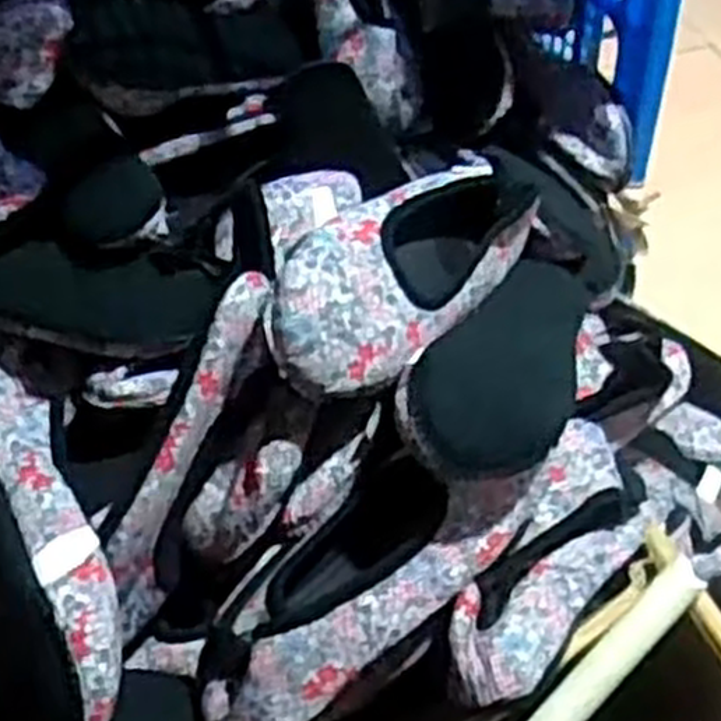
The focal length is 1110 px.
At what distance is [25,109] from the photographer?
2.809 feet

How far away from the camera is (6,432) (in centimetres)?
67.8

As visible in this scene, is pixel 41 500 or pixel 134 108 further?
pixel 134 108

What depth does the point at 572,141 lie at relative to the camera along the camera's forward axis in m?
0.942

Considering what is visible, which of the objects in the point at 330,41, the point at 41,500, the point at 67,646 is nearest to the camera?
the point at 67,646

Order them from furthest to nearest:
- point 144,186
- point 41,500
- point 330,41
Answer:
point 330,41, point 144,186, point 41,500

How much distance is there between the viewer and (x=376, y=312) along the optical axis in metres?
0.656

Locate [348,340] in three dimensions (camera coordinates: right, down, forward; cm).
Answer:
(-0.7, -1.2, 64.3)

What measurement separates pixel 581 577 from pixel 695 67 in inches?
49.58

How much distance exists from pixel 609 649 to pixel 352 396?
0.717ft

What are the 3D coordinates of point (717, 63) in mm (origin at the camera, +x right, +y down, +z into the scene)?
(544, -452, 1700)

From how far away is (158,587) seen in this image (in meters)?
0.683

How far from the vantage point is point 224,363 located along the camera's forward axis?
65.5 cm

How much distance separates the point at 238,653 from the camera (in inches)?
24.12

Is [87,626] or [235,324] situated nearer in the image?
[87,626]

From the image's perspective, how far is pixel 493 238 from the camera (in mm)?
746

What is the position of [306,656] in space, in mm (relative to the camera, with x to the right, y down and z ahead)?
(-30, 162, 610)

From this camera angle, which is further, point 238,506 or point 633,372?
point 633,372

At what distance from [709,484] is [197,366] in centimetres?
47.3

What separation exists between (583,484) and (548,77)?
43.3cm

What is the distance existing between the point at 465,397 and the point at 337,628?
0.481 ft

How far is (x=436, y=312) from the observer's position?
693 mm

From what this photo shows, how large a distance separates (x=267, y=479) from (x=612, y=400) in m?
0.273
